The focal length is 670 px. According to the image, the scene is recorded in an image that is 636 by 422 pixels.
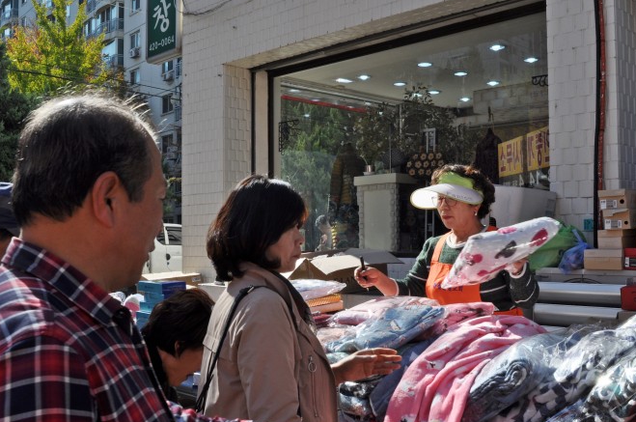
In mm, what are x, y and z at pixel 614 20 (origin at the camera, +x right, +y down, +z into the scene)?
(2301, -1476, 5215)

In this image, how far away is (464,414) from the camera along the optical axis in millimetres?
2398

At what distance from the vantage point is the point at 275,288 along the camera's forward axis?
7.22ft

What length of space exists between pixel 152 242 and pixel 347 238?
709 centimetres

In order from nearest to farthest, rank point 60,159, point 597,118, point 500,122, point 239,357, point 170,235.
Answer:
1. point 60,159
2. point 239,357
3. point 597,118
4. point 500,122
5. point 170,235

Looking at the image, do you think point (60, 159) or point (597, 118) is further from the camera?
point (597, 118)

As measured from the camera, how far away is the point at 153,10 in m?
9.75

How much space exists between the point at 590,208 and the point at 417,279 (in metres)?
1.84

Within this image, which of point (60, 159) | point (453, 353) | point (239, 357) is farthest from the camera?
point (453, 353)

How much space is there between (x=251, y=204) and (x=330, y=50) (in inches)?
236

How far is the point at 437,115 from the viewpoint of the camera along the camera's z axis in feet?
25.1

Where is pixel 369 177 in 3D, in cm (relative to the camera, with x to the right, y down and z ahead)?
(63, -41, 821)

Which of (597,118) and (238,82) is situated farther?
(238,82)

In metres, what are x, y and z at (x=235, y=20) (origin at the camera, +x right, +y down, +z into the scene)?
(-1.05, -2.41, 8.55)

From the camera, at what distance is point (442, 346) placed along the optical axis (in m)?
2.67

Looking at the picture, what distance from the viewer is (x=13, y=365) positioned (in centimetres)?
90

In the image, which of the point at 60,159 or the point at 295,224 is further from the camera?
the point at 295,224

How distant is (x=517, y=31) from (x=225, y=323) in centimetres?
548

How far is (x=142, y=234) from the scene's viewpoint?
120cm

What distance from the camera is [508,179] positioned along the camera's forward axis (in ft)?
21.8

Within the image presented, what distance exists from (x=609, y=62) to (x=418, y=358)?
363 cm

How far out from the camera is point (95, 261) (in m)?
1.13

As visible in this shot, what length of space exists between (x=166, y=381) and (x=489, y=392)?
50.1 inches
